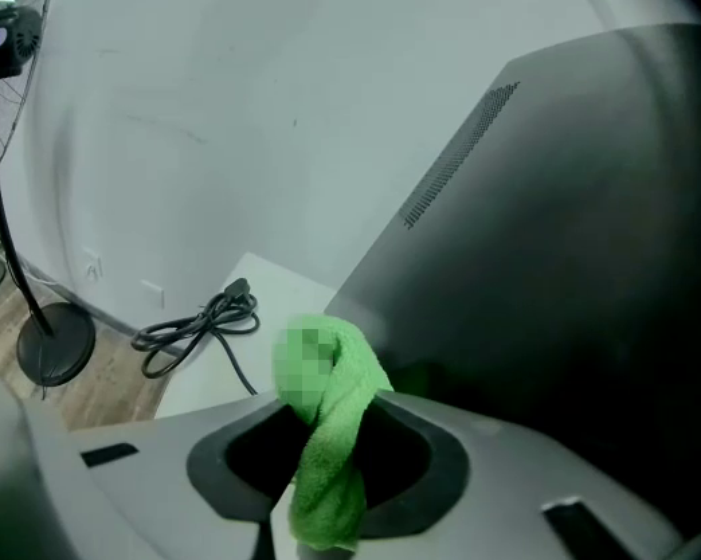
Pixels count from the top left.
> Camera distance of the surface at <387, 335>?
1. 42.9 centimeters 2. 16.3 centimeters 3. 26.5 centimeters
2
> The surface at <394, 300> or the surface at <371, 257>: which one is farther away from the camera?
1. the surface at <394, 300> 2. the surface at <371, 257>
2
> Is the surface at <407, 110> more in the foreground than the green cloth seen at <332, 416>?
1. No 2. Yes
1
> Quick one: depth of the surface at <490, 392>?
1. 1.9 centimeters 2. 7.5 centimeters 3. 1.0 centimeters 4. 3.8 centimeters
2
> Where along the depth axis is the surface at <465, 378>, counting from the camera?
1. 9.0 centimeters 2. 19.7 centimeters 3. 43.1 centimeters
1
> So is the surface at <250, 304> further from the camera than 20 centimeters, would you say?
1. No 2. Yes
2
